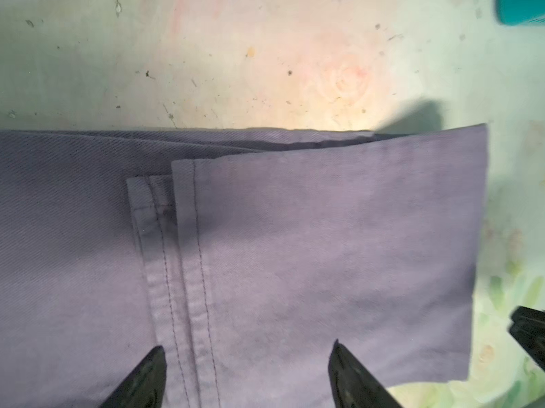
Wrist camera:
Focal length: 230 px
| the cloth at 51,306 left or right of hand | left |
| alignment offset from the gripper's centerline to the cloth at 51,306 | left: 12.0 cm; down: 2.2 cm |
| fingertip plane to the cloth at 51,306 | 3.7 cm |
